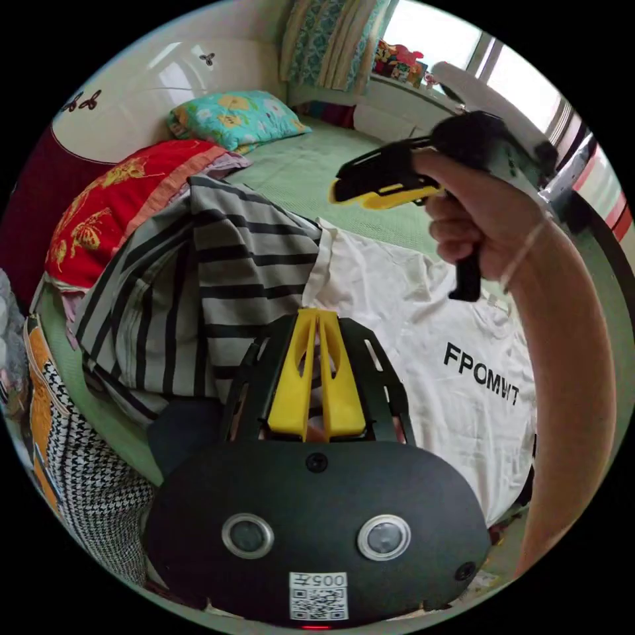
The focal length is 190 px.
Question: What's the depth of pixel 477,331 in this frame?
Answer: ~12.3 in.

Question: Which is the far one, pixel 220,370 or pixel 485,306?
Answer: Pixel 485,306.

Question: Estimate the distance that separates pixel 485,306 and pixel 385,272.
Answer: ~11.4 in.

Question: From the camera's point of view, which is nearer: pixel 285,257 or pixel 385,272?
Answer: Pixel 285,257.

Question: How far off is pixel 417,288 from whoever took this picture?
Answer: ~12.3 in.

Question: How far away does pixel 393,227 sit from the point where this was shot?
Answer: ~14.9 in.

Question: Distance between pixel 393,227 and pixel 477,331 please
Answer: ~11.8 in.

